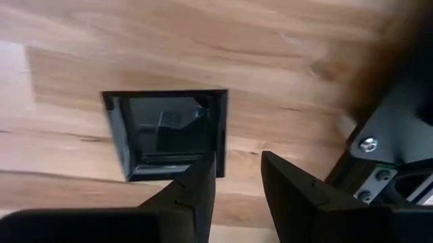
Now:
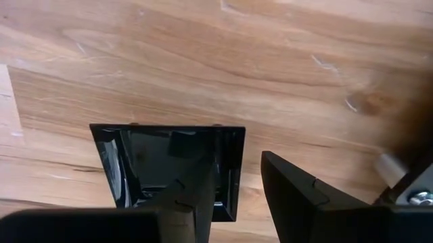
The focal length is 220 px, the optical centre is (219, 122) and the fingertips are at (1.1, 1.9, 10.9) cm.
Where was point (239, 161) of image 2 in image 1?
[224, 125]
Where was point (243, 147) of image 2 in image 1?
[227, 112]
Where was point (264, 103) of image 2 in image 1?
[242, 72]
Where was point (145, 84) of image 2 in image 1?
[143, 59]
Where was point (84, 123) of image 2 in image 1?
[90, 95]
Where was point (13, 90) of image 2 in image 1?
[30, 67]
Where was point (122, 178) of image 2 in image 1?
[125, 145]
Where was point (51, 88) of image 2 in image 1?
[62, 64]
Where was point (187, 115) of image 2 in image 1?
[178, 84]
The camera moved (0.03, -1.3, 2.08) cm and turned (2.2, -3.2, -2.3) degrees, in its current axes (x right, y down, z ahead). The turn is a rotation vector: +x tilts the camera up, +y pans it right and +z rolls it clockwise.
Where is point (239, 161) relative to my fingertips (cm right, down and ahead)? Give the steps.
Same point in image 1: (224, 125)
Lens distortion: small
Corrected for the turn = (224, 125) rotated by (-2.2, 3.2, 2.3) degrees = (236, 134)
Shift in y = 134 - 161 = -27 px
Pixels from centre = 134 - 122 = 12 px
Depth = (focal length * move down - pixels from centre * move ahead) / shift = (220 * (-1.3) - 12 * 2.08) / (-27) = (-286 - 24.96) / (-27) = -310.96 / (-27) = 11.5 cm
Right of the camera = (x - centre x) * depth / focal length = (239 - 219) * 11.5 / 220 = 1.0 cm
Down from the camera = (y - centre y) * depth / focal length = (161 - 122) * 11.5 / 220 = 2.0 cm
From the fingertips = (right, down, depth) - fingertips = (1.0, 2.0, 11.5) - (1.1, 1.9, 10.9) = (-0.1, 0.1, 0.6) cm
If I closed now, would that point be between the fingertips? yes
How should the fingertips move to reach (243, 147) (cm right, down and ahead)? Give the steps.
Same point in image 1: (227, 112)
Lens distortion: small
Corrected for the turn = (227, 112) rotated by (-2.2, 3.2, 2.3) degrees = (240, 121)
Shift in y = 121 - 147 = -26 px
Pixels from centre = 121 - 122 = -1 px
Depth = (focal length * move down - pixels from centre * move ahead) / shift = (220 * (-1.3) - (-1) * 2.08) / (-26) = (-286 - (-2.08)) / (-26) = -283.92 / (-26) = 10.9 cm
Right of the camera = (x - centre x) * depth / focal length = (243 - 219) * 10.9 / 220 = 1.2 cm
Down from the camera = (y - centre y) * depth / focal length = (147 - 122) * 10.9 / 220 = 1.2 cm
From the fingertips = (right, down, depth) - fingertips = (1.2, 1.2, 10.9) - (1.1, 1.9, 10.9) = (0.1, -0.7, 0.0) cm
If I closed now, would that point be between the fingertips? yes
